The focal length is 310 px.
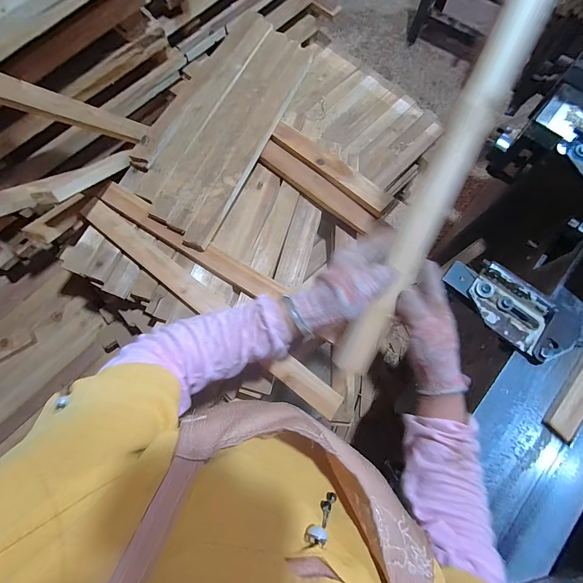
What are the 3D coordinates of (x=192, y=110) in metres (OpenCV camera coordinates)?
(-0.201, -0.367, 0.640)

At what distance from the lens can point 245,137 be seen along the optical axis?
610 mm

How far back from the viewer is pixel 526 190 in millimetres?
830

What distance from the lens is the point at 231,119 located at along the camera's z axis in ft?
2.057

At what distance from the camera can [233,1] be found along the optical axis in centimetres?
73.2

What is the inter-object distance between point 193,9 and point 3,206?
55.4 centimetres

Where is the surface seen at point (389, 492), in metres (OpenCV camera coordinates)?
(0.092, 0.189, 0.296)

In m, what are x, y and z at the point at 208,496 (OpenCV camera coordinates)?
(-0.055, 0.135, 0.207)

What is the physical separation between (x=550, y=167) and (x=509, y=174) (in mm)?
96

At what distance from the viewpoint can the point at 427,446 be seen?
404mm

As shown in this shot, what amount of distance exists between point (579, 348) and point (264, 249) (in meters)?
0.600

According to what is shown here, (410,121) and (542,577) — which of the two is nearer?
(542,577)

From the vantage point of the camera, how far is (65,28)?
51.0cm

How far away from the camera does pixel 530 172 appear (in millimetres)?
806

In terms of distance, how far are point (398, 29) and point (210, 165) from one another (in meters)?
1.936

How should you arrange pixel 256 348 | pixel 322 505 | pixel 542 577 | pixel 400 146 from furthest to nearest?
pixel 400 146, pixel 542 577, pixel 256 348, pixel 322 505

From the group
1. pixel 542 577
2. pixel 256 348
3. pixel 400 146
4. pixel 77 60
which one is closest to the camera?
pixel 256 348

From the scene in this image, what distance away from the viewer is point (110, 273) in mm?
570

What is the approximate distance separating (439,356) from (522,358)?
0.287 m

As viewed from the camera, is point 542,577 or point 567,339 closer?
point 542,577

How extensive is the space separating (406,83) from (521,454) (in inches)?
75.48

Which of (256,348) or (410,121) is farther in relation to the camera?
(410,121)

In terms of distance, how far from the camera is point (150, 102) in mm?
728
